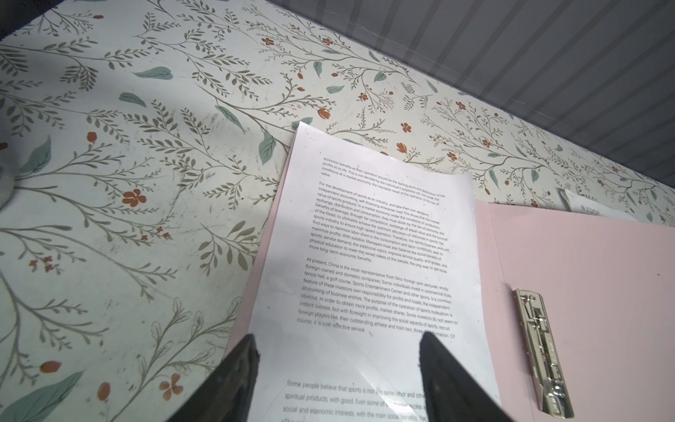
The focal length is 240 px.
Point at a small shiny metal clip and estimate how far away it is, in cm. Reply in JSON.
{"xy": [554, 402], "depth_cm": 20.5}
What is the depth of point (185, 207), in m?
0.19
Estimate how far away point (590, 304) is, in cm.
28.3
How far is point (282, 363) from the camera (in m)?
0.16
